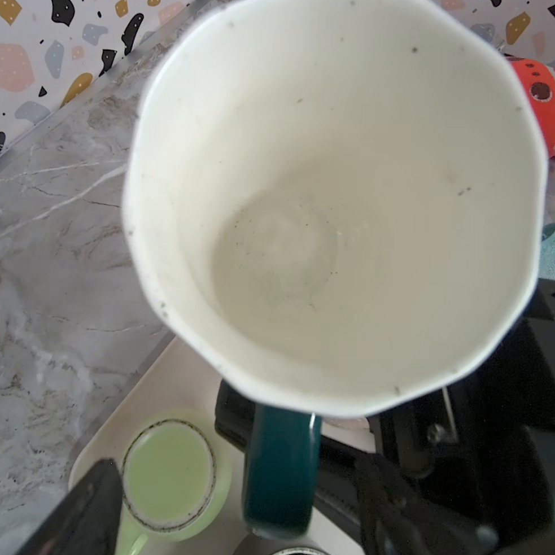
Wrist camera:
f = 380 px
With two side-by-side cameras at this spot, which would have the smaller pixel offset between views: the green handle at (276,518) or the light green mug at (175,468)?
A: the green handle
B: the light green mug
B
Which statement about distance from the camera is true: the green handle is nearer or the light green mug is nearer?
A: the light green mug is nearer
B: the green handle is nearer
B
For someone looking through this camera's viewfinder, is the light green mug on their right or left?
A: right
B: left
B
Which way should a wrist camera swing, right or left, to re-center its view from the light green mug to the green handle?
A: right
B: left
A
